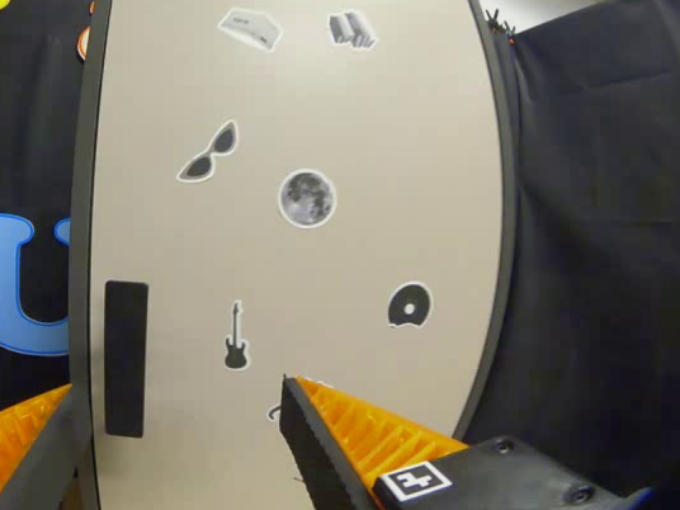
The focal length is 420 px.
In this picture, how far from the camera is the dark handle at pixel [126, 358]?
27.5 cm
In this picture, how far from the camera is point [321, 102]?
30.7 cm
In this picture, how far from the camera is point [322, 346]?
32.9 cm
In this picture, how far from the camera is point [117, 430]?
27.8 cm
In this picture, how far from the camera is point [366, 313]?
33.8 cm
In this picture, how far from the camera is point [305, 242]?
31.4 cm
